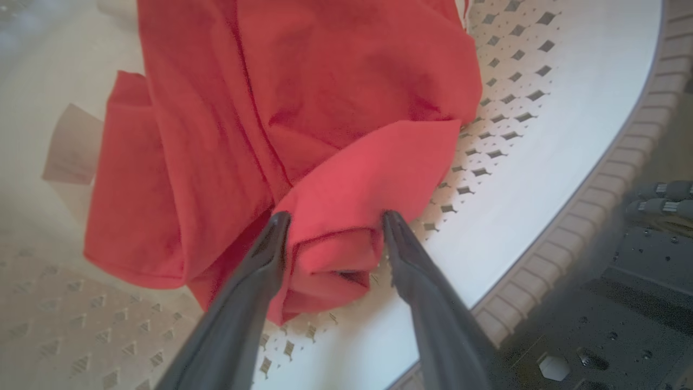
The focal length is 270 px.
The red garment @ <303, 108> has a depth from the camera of 0.132 metres.
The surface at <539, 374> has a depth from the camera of 0.255 metres.
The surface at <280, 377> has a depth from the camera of 0.118 metres.
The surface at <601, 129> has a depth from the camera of 0.111 metres.
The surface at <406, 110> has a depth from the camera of 0.143 metres.
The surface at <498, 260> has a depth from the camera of 0.105 metres.
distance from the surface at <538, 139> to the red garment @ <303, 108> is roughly 0.120 metres
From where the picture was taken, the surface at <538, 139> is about 0.132 metres away.
